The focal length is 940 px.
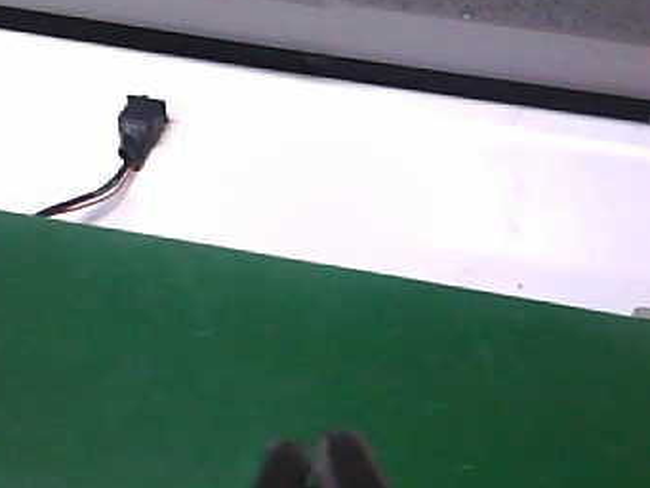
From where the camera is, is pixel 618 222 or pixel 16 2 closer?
pixel 618 222

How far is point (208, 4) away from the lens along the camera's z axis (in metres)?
0.494

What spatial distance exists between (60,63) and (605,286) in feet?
1.014

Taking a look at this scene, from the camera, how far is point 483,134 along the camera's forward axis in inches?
18.87

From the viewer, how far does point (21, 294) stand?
0.334 m

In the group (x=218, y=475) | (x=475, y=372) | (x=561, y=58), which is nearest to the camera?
(x=218, y=475)

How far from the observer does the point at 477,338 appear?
1.058 ft

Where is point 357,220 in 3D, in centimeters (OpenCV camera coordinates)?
(1.5, -1.1, 44.5)

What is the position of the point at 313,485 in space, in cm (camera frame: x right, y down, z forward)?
(-0.1, 2.5, 9.8)

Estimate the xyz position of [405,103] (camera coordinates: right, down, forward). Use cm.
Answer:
(4.2, -7.3, 49.3)

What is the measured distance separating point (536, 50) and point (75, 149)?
0.236m

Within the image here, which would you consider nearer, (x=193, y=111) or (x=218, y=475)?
(x=218, y=475)

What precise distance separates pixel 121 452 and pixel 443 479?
10.2cm

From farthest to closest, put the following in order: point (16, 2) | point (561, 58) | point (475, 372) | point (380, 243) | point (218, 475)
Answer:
point (16, 2)
point (561, 58)
point (380, 243)
point (475, 372)
point (218, 475)

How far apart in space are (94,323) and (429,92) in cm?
24.7

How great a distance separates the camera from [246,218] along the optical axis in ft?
1.463

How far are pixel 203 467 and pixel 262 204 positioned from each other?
18.1cm

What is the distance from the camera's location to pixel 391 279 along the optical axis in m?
0.338

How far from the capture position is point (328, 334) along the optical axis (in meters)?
0.323

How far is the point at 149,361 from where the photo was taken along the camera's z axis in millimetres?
317

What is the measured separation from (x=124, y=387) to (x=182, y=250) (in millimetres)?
59

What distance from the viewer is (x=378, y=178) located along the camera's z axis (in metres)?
0.461

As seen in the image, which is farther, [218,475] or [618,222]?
[618,222]
